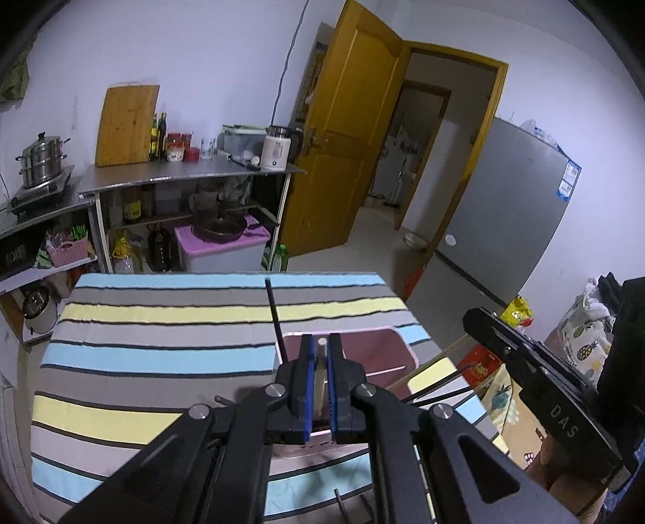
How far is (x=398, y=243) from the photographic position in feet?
8.977

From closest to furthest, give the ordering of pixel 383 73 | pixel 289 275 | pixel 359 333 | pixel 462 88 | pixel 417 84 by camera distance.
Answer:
pixel 359 333
pixel 289 275
pixel 383 73
pixel 462 88
pixel 417 84

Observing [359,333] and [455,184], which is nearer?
[359,333]

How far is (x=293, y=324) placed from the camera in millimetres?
437

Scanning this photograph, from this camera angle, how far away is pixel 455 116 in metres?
2.077

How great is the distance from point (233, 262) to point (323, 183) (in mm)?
820

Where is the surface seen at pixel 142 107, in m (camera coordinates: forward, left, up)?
(0.787, 0.899, 0.861)

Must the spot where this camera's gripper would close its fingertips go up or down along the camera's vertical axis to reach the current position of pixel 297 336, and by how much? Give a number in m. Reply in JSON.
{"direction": "down", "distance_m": 0.024}

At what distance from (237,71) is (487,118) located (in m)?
1.589

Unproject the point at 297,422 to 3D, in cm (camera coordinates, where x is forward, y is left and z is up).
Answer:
(6.7, 0.7, -4.5)

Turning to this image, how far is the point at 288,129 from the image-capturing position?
3.658ft

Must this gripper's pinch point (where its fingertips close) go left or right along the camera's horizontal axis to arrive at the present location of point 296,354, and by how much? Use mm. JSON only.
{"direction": "left", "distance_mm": 23}

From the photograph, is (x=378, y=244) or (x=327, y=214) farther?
(x=378, y=244)

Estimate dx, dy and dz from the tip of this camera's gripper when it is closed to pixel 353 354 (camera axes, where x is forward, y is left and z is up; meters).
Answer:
(0.152, -0.041, -0.057)

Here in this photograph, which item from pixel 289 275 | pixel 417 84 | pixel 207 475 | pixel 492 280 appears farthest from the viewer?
pixel 417 84

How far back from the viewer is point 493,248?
3.049 feet

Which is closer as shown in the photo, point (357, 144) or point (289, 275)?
point (289, 275)

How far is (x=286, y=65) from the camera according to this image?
3.889 ft

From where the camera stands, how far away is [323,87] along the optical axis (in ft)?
3.743

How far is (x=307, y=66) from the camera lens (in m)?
1.270

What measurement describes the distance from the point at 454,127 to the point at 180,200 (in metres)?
2.818

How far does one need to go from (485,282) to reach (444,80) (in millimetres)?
2643

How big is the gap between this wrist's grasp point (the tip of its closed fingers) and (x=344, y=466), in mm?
239

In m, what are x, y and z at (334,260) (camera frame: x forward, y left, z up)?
(2.050, -0.126, 0.139)

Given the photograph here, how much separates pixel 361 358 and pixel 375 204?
3591 mm

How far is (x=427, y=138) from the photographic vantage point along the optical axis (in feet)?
10.039

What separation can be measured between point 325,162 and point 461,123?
1913 mm
